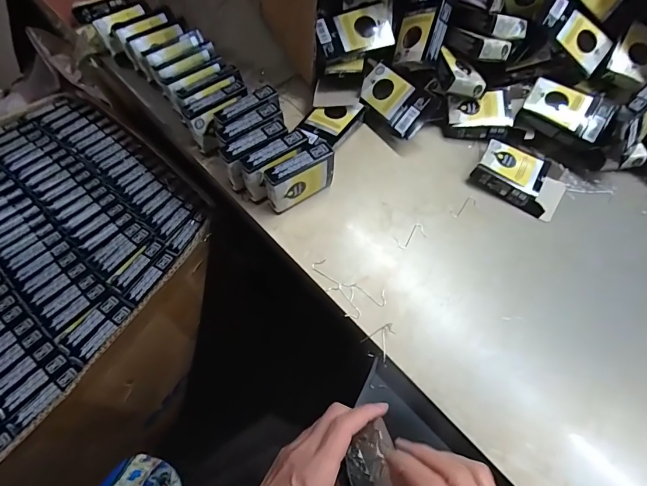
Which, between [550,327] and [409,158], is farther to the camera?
[409,158]

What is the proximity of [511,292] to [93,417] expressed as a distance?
476mm

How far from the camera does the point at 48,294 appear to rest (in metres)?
0.436

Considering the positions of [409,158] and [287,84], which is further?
[287,84]

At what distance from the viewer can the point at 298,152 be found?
0.393 m

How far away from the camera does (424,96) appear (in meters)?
0.442

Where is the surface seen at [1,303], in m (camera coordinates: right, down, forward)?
(-0.351, 0.065, 0.433)

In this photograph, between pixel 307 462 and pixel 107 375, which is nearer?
pixel 307 462

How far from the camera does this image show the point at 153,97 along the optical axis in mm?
488

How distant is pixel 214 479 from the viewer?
472mm

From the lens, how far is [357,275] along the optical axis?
1.299 ft

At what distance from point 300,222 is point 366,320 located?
0.407 ft

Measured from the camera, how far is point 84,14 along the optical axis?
1.686 ft

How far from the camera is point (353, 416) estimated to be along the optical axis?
0.996 ft

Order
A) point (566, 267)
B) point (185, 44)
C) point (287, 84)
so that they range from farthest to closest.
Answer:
point (287, 84)
point (185, 44)
point (566, 267)

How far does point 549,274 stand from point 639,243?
0.117 meters

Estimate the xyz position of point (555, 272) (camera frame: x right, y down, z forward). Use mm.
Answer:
(240, 31, 407)

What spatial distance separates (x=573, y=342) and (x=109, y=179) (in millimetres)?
563

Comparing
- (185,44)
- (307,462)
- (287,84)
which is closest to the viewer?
(307,462)

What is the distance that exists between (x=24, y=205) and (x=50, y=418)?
0.281 meters

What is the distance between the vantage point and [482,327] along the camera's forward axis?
1.238ft

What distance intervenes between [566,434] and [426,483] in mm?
169

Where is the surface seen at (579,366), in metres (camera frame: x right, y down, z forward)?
(0.239, 0.115, 0.366)
